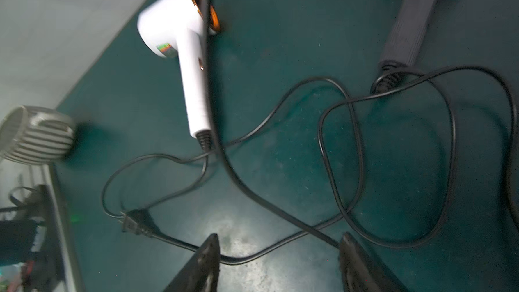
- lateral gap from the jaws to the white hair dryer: left 17.4 centimeters
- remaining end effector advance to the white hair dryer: 29.0 centimeters
